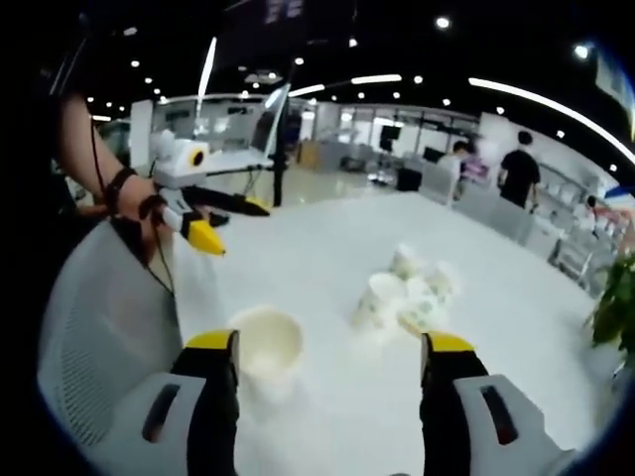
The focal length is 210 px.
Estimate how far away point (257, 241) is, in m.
0.466
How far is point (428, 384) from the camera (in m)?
0.072
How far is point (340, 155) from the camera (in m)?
5.353
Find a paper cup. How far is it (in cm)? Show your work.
Position in the image: (407, 265)
Edge pixels: (393, 255), (421, 272)
Size in pixels = sqrt((421 - 393)^2 + (272 - 255)^2) = 33 px
Real size ≈ 5.4 cm
Depth = focal length * real size / size in pixels = 210 * 5.4 / 33 = 34.4 cm
